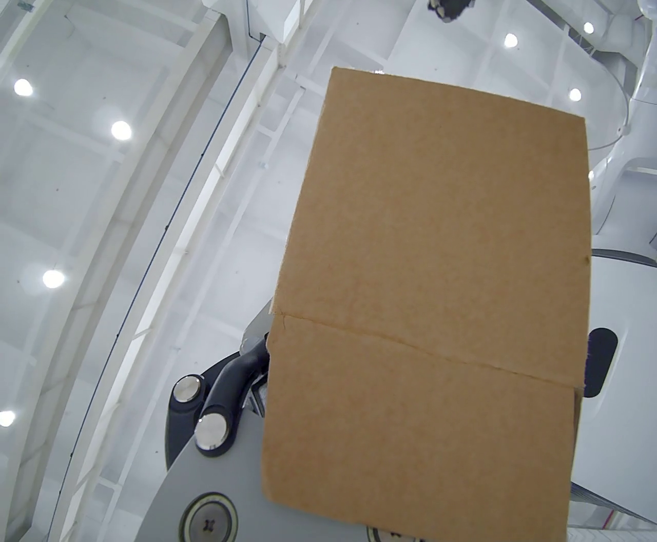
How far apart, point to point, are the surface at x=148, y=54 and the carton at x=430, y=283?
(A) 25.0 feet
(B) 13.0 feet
(B) 13.0 feet

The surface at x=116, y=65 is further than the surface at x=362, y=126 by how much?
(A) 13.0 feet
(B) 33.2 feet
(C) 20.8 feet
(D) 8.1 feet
(D) 8.1 feet

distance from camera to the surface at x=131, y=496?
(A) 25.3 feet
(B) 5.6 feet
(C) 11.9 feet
(C) 11.9 feet

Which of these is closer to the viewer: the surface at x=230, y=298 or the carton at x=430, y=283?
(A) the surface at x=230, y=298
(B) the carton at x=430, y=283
(B) the carton at x=430, y=283

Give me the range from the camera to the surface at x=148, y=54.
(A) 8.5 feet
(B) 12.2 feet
(A) 8.5 feet

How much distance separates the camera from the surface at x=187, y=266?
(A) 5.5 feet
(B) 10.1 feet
(B) 10.1 feet

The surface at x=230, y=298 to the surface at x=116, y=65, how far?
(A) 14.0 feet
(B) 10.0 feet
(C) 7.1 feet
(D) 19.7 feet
(B) 10.0 feet

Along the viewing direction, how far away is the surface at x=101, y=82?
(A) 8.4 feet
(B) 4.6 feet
(A) 8.4 feet

